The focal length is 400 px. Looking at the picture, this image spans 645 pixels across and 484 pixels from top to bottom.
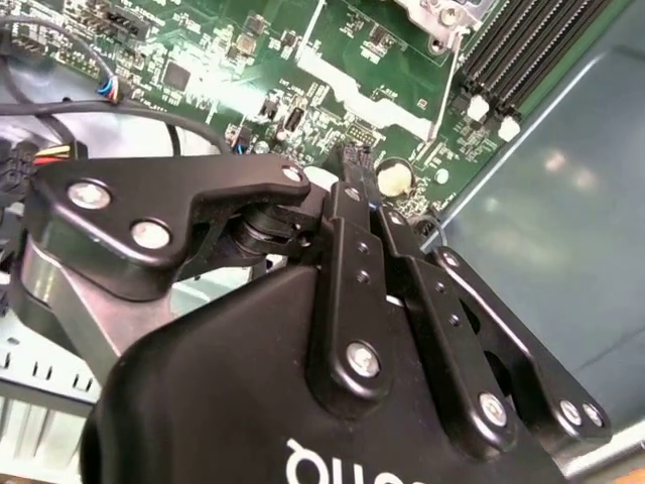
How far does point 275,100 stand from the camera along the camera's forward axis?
199mm

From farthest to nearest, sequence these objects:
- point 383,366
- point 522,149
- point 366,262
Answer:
point 522,149
point 366,262
point 383,366

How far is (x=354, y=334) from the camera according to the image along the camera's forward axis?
71 mm

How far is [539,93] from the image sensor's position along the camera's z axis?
0.645ft

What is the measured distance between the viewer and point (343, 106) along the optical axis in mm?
201

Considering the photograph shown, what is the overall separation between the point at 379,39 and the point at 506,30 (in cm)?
5.7

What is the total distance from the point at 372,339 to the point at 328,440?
0.064 feet

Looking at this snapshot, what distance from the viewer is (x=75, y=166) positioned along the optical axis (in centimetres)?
7.5

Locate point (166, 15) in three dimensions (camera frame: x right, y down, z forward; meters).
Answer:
(-0.068, -0.100, 0.176)

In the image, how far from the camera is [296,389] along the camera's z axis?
65 millimetres

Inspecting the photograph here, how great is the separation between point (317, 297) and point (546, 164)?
0.503ft

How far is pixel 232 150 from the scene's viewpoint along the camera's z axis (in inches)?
8.38

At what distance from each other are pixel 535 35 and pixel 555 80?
0.026 m

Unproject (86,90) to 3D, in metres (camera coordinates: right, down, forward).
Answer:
(-0.123, -0.079, 0.207)

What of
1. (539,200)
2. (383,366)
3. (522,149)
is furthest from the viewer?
(522,149)

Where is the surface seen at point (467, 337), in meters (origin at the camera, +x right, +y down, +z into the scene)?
(0.032, 0.021, 0.088)

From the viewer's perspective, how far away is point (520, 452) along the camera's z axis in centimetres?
7.6

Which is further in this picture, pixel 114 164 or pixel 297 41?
pixel 297 41

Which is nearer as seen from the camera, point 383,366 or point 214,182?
point 383,366

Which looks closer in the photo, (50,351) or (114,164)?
(114,164)

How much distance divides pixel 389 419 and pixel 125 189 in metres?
0.065

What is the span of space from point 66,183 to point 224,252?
0.046 metres

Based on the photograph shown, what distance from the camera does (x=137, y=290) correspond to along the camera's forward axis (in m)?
0.071
